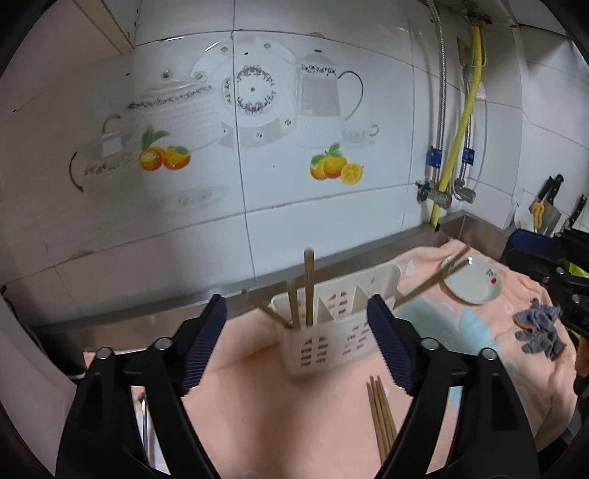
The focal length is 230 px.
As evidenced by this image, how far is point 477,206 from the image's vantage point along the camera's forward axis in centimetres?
52.6

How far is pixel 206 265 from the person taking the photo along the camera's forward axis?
310 mm

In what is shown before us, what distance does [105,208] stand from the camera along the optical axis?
0.686ft

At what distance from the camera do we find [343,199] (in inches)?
14.28

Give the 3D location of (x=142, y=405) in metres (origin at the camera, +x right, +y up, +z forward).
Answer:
(-0.224, -0.242, 0.204)

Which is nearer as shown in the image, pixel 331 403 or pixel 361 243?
pixel 331 403

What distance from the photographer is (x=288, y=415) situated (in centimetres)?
24.9

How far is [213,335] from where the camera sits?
98mm

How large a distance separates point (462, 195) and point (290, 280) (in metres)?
0.467

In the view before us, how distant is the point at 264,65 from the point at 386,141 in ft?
0.782

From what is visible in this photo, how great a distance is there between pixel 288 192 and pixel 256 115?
0.385ft

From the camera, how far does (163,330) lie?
0.291 m

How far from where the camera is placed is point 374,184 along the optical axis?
378 mm

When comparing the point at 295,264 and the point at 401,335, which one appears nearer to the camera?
the point at 401,335

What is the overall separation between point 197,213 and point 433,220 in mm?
524

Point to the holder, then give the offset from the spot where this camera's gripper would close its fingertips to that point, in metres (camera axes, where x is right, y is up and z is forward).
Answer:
(331,332), offset (0.042, -0.075, 0.118)

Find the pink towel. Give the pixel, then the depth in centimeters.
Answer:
[258,405], 26.0 centimeters

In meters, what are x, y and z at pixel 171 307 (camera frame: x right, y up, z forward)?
(-0.184, -0.101, 0.289)

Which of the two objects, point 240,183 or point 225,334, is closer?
point 240,183
